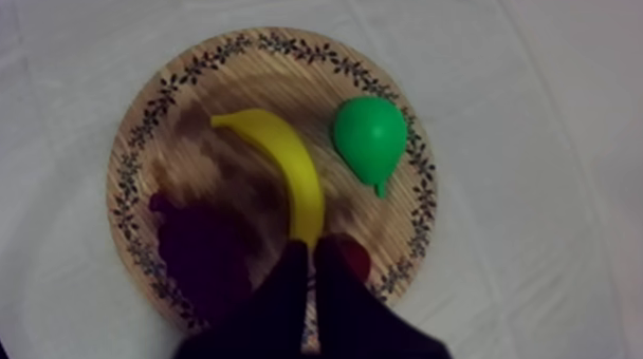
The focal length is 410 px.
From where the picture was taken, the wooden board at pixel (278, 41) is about 37.5 cm away.
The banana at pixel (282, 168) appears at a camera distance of 34.1 cm.
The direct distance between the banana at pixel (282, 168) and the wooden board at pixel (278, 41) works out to 12.7 cm.
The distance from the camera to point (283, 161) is 34.0 cm.
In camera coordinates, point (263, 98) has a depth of 37.3 cm.
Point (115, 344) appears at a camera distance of 32.0 cm.
